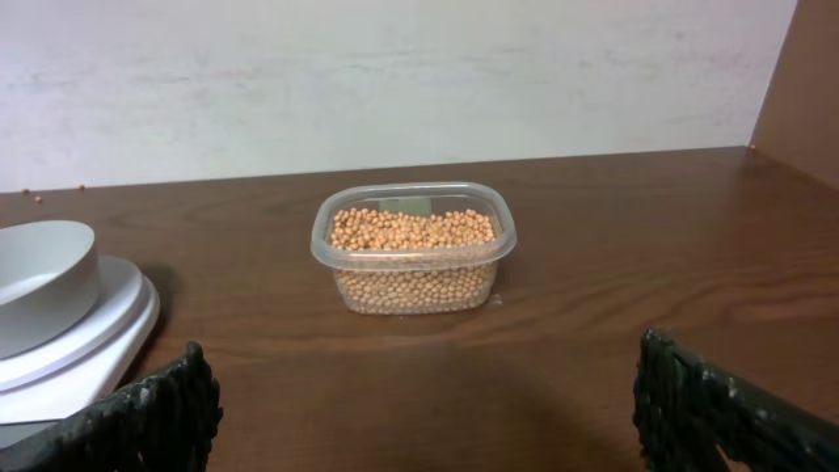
[request] Is the bowl seen at 47,248 on the gripper's right or left side?
[reply] Left.
[request] Estimate how much forward motion is left before the fingertips draw level with the bowl seen at 47,248. Roughly is fine.
[reply] 226 mm.
[request] Work out how far the gripper fingertips are from the white scale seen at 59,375. Roughly is fine.
[reply] 306 mm.
